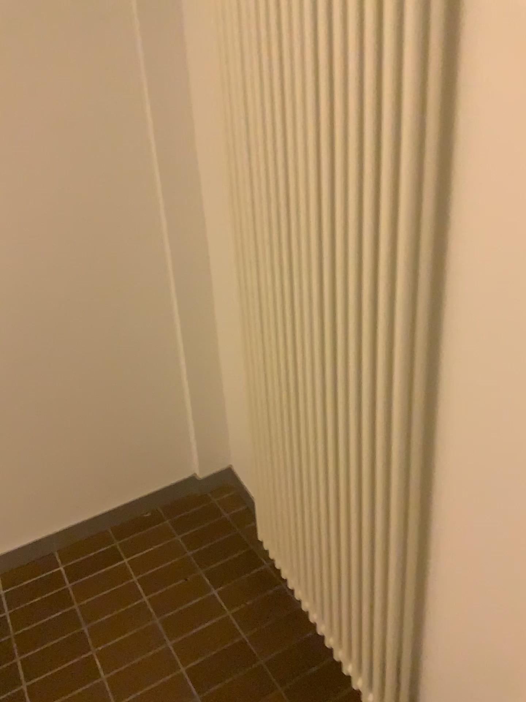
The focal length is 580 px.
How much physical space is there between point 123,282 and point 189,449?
76cm

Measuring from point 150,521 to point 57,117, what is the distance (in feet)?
4.86

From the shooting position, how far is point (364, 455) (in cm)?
115

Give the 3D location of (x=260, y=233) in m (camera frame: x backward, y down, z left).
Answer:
(-1.38, -0.26, 0.00)

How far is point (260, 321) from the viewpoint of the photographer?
4.92 feet

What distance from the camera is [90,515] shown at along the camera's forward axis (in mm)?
2252

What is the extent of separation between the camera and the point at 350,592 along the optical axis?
1354 mm

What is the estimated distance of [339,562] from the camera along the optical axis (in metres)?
1.38

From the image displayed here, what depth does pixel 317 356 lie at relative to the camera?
4.10 feet

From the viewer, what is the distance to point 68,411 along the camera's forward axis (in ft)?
6.76

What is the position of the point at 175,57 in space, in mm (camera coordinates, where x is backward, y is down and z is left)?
(-1793, -876, 265)

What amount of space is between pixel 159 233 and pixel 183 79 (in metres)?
0.49

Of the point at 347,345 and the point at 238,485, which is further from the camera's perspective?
the point at 238,485

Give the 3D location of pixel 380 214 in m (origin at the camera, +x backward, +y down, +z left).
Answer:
(-0.92, -0.20, -0.19)

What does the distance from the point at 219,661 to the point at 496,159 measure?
5.12 feet

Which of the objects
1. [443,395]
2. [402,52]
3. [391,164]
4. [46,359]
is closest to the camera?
[402,52]

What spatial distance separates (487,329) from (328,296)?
344 millimetres

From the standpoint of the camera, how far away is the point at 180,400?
2.27 meters

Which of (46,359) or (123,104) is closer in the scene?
(123,104)

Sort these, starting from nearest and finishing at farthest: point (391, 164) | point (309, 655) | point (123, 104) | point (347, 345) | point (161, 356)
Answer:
1. point (391, 164)
2. point (347, 345)
3. point (309, 655)
4. point (123, 104)
5. point (161, 356)

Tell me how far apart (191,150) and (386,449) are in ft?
4.25

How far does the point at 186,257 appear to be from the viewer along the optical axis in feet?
6.90

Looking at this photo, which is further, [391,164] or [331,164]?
[331,164]
